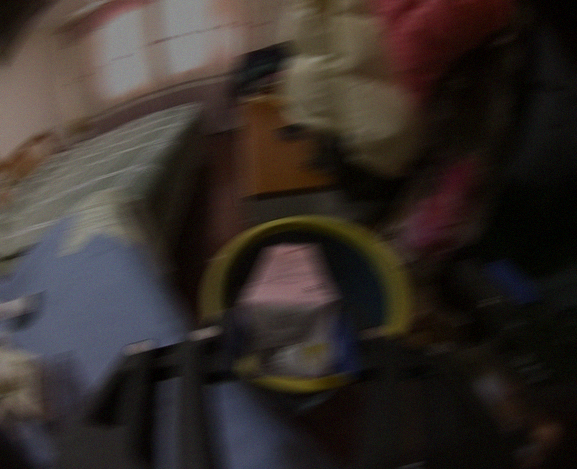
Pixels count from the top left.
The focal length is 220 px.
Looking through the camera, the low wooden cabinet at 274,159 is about 0.733 metres away.
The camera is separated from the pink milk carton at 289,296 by 0.093 metres.
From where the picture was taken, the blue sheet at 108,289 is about 0.181 metres away.
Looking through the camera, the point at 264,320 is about 0.091 metres away.
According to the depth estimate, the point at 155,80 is 1.853 metres from the camera.
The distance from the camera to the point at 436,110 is 0.158 metres.
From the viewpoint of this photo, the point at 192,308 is 1.031 metres away.
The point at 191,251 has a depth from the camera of 1.306 metres.
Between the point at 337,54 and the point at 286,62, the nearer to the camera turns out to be the point at 337,54.
